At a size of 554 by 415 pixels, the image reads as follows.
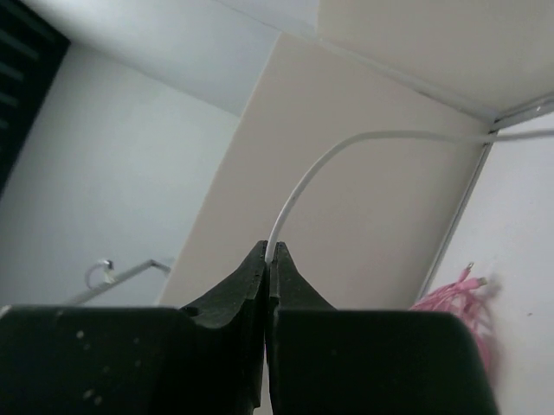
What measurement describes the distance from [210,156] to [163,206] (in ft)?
1.407

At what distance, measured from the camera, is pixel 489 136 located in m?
0.769

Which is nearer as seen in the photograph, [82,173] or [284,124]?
[284,124]

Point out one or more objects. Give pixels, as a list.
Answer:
- thin white cable [407, 132]

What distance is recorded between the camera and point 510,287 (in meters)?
0.521

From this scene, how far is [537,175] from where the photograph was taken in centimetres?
57.2

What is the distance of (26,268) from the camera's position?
2102 millimetres

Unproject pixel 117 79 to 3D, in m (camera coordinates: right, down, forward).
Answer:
(-1.049, -0.785, 2.112)

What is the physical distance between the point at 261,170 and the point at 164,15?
76.8 cm

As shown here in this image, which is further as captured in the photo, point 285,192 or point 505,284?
point 285,192

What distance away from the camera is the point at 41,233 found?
2107mm

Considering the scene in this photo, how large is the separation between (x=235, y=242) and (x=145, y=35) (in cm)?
112.7

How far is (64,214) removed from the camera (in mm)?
2108

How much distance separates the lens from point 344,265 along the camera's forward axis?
0.822 metres

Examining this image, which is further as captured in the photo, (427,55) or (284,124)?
(284,124)

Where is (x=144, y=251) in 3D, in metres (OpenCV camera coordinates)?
(-0.865, 0.286, 2.098)

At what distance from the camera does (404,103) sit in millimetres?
823

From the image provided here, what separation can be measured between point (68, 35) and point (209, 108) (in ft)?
3.084
